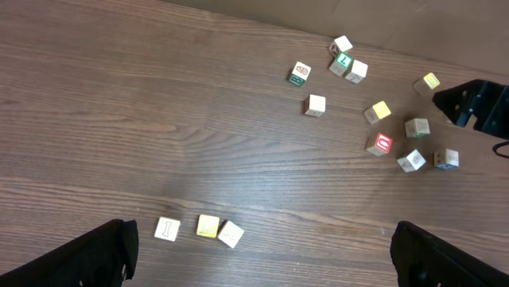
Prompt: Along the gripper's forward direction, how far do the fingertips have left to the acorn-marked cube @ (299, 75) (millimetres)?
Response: 423 mm

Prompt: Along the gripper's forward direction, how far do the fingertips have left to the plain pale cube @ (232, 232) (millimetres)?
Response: 223 mm

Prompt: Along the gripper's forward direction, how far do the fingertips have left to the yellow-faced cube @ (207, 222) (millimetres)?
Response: 227 mm

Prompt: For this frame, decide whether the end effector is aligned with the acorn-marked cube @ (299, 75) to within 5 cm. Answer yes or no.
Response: no

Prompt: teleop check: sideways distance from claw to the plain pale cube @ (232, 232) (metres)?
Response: 0.034 m to the left

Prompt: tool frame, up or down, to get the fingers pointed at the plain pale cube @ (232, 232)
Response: down

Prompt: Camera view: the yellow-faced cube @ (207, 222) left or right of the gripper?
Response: left

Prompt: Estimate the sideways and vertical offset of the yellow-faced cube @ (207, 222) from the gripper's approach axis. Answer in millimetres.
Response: 71 mm to the left and 205 mm down

